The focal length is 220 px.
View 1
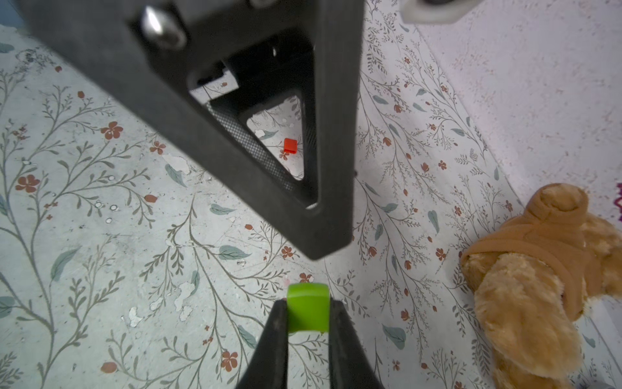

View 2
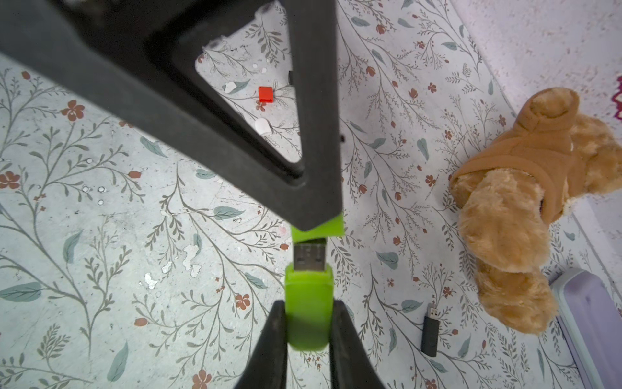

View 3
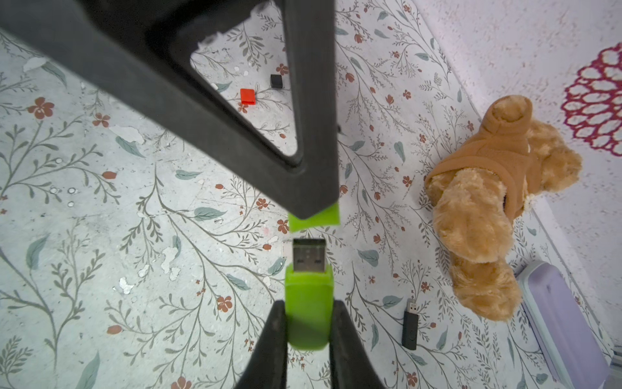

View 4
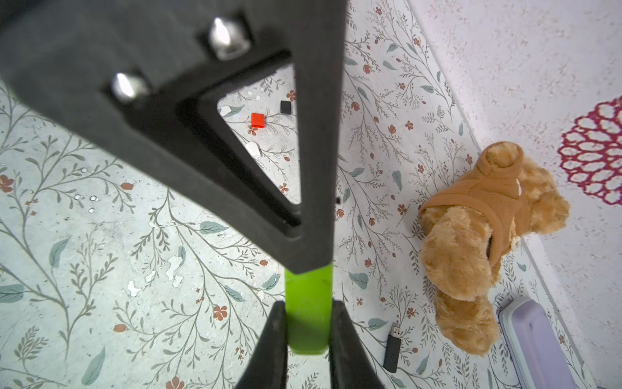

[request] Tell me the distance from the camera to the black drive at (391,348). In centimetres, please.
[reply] 29.4 cm
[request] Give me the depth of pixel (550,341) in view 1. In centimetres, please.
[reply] 16.9 cm
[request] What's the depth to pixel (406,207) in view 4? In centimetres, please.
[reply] 35.2 cm
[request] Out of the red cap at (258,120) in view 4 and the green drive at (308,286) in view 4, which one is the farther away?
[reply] the red cap
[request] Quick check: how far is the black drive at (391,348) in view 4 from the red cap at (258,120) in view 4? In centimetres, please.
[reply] 33.8 cm
